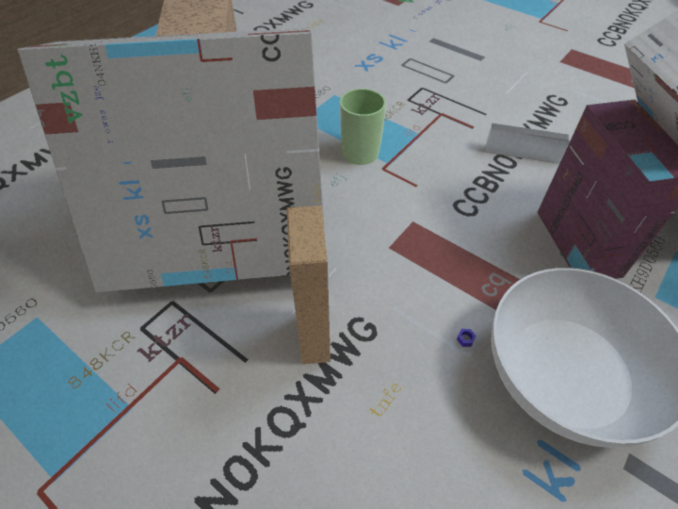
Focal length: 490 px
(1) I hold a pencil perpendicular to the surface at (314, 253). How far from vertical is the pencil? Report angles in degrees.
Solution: 0 degrees
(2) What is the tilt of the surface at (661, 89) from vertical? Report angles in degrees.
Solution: 35 degrees
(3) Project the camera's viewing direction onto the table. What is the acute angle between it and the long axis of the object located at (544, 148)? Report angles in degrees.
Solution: 76 degrees
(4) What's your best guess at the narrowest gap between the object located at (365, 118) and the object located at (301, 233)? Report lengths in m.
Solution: 0.139 m
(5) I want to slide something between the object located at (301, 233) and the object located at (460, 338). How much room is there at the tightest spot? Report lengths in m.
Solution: 0.077 m
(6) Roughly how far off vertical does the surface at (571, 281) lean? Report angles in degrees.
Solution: 13 degrees
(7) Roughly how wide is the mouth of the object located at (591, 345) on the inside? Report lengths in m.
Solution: 0.097 m
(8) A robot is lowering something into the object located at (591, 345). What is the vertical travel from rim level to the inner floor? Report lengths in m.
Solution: 0.030 m
